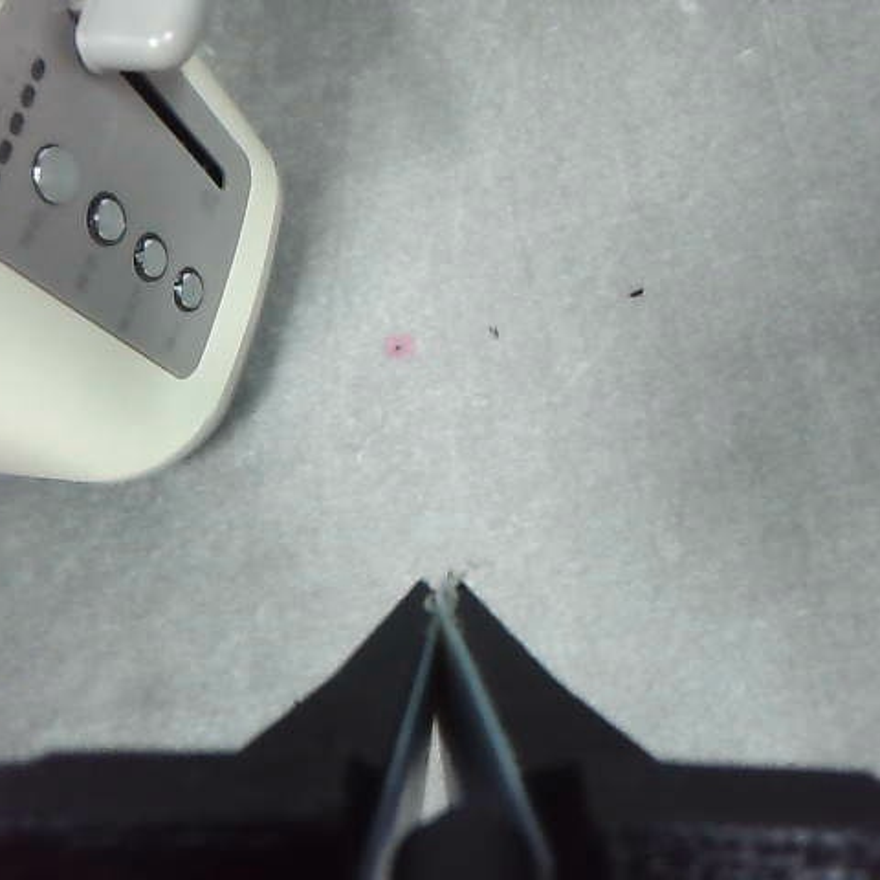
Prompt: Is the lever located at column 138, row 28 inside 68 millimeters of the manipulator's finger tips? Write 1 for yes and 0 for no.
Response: 0

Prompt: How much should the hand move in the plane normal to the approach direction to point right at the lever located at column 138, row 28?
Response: 76 millimeters to the left, then 92 millimeters up

